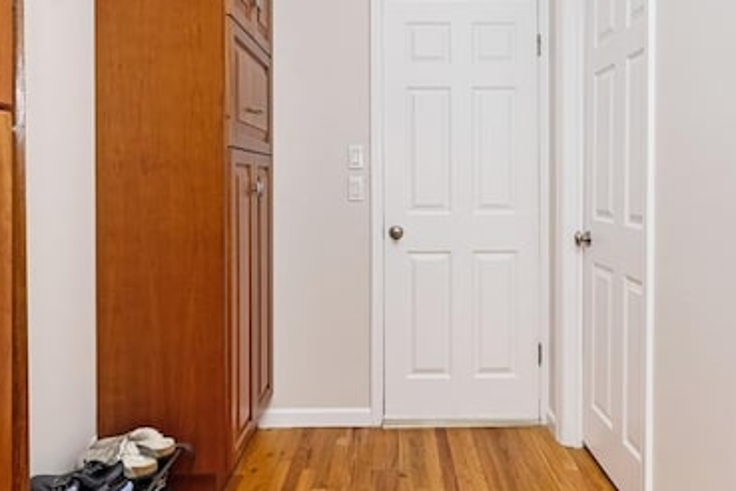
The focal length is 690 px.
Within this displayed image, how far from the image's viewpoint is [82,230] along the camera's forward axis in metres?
2.27

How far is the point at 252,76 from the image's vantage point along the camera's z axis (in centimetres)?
269

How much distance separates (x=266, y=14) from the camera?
9.67ft

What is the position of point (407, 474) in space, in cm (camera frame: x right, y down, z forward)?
(16, 85, 264)

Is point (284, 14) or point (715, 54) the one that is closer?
point (715, 54)

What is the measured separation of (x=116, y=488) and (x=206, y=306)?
1.91ft

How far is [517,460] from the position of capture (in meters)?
2.74

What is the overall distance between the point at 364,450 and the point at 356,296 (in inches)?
26.2

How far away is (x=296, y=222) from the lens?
3162 mm

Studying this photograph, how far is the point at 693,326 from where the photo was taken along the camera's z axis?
61.8 inches

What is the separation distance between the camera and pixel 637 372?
2.18 meters

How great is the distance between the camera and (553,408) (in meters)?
3.02

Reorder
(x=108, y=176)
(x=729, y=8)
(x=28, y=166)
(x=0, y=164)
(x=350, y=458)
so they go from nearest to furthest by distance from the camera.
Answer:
1. (x=0, y=164)
2. (x=729, y=8)
3. (x=28, y=166)
4. (x=108, y=176)
5. (x=350, y=458)

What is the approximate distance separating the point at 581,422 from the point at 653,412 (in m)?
1.04

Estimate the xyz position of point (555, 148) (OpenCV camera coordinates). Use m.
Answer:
(0.81, -0.42, 2.90)

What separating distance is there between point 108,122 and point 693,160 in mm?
1786

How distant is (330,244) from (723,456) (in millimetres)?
2019

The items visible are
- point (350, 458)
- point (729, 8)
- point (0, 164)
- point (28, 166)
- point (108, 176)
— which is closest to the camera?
point (0, 164)

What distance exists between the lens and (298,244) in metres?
3.17

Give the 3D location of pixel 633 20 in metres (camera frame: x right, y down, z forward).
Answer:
(0.86, -0.73, 2.12)

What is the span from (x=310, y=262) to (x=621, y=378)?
146cm

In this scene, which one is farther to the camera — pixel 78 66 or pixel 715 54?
pixel 78 66

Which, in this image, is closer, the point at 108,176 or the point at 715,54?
the point at 715,54
